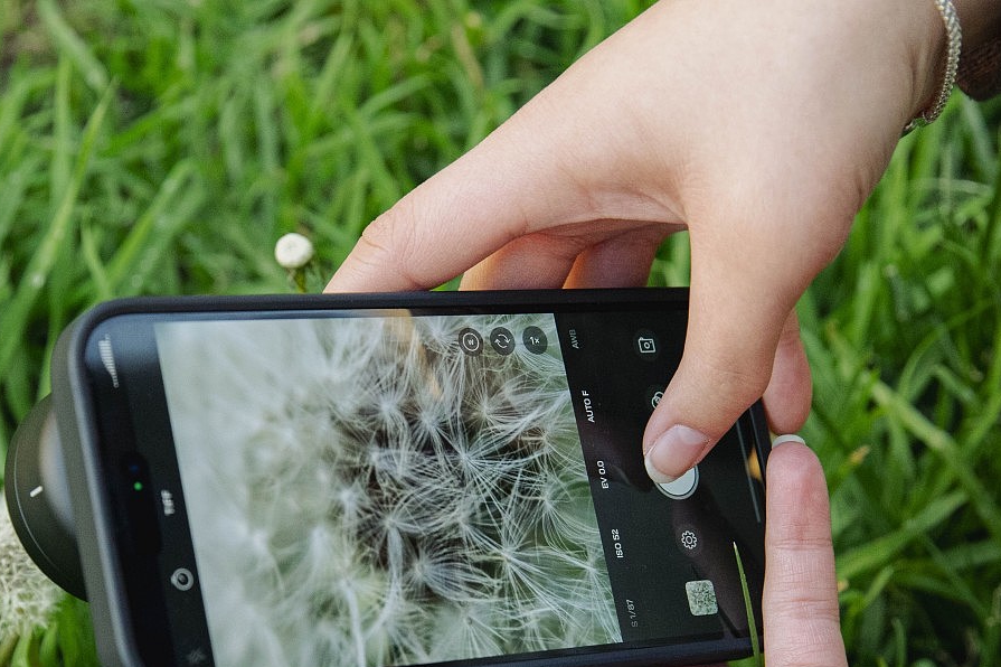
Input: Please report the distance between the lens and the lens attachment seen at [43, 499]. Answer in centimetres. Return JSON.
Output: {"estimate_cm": 35.1}
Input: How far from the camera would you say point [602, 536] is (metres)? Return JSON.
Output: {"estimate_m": 0.382}
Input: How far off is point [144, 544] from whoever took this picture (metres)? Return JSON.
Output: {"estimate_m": 0.340}
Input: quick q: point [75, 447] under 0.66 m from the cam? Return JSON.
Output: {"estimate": true}
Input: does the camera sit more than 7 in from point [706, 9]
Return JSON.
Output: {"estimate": true}
